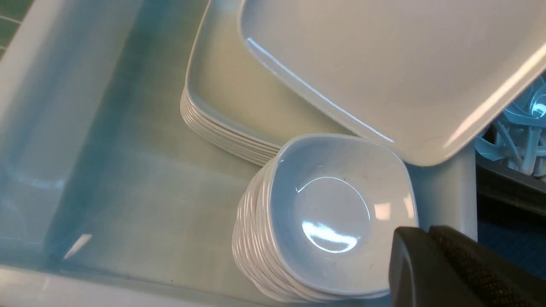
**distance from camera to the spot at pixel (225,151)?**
Approximately 17.8 inches.

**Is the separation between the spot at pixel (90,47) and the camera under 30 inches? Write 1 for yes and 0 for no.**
1

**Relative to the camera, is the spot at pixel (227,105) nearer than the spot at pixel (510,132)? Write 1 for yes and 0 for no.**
1

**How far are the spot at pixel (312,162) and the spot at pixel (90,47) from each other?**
approx 10.6 inches

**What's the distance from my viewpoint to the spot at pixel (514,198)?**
I'd say 20.2 inches.

